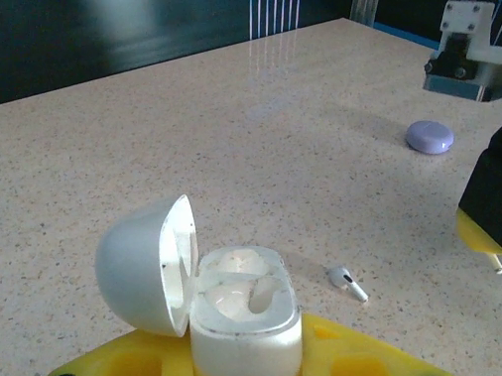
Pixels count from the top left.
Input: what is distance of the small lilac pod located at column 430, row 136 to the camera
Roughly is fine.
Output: It's 42 centimetres away.
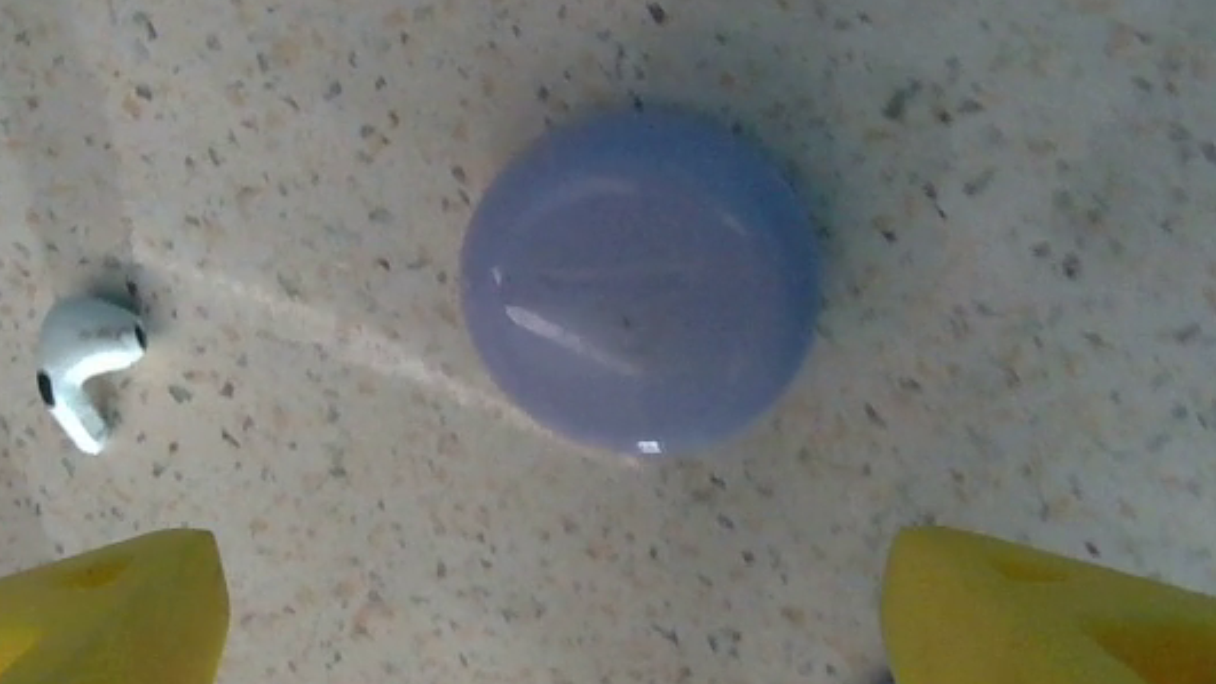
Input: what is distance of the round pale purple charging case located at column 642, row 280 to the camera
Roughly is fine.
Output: It's 12 centimetres away.
